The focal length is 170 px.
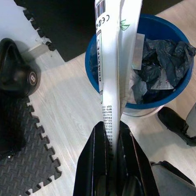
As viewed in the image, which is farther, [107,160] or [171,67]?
[171,67]

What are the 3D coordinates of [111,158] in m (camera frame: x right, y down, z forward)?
(0.007, 0.030, 0.082)

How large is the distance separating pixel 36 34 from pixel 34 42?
0.164 ft

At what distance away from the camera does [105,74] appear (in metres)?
0.080

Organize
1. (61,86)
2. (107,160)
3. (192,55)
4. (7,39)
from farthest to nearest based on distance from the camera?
(61,86)
(7,39)
(192,55)
(107,160)

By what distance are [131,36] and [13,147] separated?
2.366ft

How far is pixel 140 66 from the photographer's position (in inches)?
20.03

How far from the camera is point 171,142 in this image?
25.99 inches

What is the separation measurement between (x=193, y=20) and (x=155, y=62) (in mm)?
404

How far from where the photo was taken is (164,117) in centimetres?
66.6

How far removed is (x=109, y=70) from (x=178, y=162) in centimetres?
68.9

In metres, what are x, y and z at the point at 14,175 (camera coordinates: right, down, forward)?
(-0.350, 0.323, 0.681)

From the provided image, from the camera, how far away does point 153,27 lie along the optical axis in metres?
0.517

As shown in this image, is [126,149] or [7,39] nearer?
[126,149]

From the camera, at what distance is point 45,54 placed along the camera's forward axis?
836mm

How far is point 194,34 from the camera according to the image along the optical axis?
0.756 metres

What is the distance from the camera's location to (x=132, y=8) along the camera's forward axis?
81 mm

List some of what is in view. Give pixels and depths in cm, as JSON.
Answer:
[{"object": "pale wood floor", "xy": [66, 118], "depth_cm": 74.4}, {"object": "black kettlebell", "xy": [11, 67], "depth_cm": 66.8}, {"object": "flat white package", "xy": [113, 61], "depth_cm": 8.0}]
